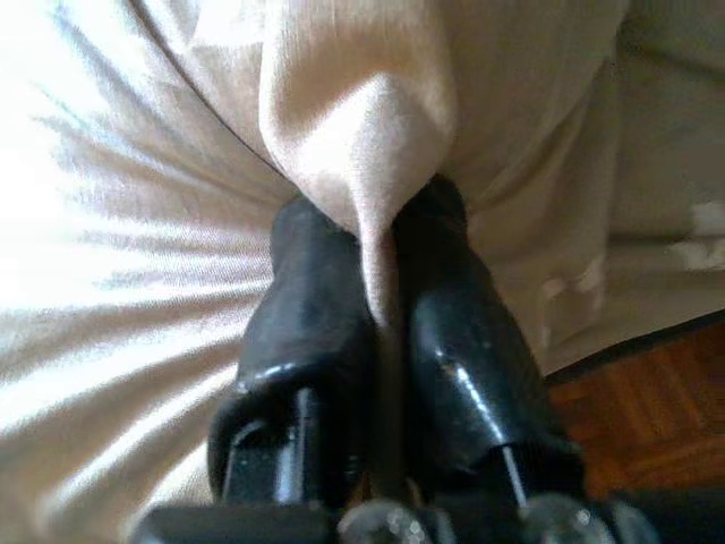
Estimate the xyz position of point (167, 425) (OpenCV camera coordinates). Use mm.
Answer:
(-38, 32, 90)

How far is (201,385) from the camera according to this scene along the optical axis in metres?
0.091

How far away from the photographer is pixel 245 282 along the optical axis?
92mm

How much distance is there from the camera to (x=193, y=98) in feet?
0.293

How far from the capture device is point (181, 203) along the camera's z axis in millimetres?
94

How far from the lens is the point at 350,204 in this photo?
6.0 centimetres

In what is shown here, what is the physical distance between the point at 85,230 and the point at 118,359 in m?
0.027

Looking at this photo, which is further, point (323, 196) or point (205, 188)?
point (205, 188)

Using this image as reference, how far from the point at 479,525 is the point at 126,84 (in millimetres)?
97

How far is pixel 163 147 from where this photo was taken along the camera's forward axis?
0.309 feet

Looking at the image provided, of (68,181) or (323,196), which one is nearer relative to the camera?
(323,196)

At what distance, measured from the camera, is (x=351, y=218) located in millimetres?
61

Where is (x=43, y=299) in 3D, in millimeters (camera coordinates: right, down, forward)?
(-64, 7, 92)

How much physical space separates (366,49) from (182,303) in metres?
0.064

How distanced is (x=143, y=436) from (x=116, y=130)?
2.48 inches

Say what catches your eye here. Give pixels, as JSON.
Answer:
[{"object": "pillow", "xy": [363, 136]}]

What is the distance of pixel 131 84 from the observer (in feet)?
0.303
